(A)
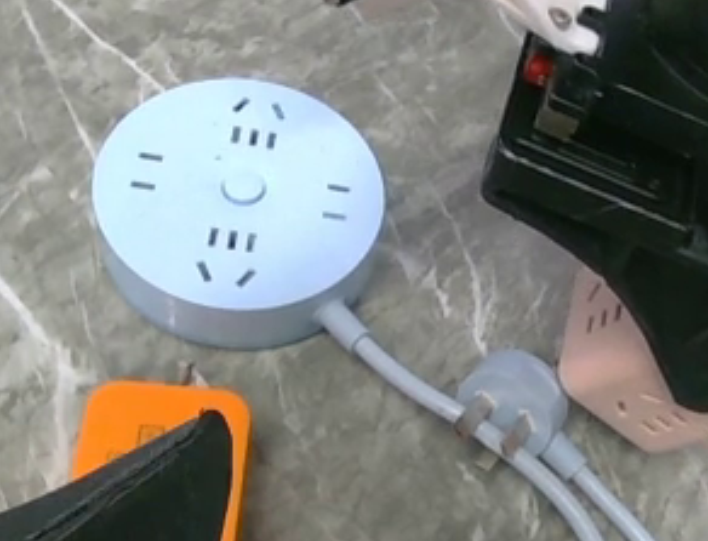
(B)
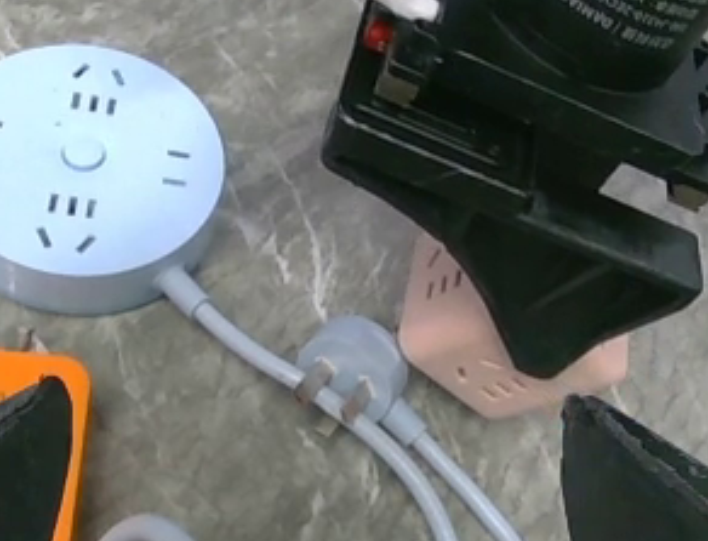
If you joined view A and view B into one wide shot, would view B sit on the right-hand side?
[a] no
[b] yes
b
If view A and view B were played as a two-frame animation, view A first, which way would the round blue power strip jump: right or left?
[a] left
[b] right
a
